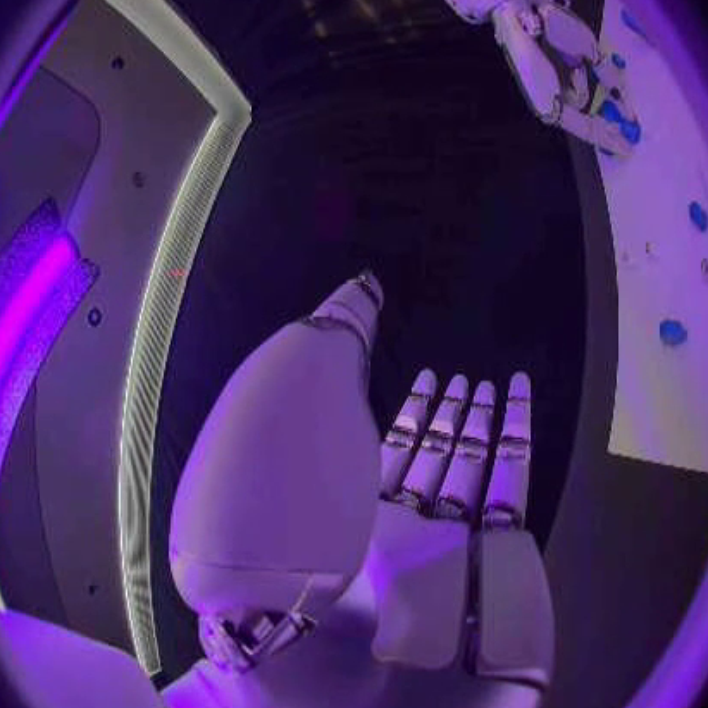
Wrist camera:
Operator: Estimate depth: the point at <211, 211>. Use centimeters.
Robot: 109.2 cm or so.
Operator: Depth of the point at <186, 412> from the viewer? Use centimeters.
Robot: Looks like 84.1 cm.
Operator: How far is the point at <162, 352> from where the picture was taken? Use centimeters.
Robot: Looks like 95.3 cm.
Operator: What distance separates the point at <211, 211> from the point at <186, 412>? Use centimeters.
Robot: About 89.5 cm.
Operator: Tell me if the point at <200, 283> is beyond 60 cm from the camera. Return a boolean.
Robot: True
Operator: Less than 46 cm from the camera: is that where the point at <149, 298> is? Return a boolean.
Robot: False
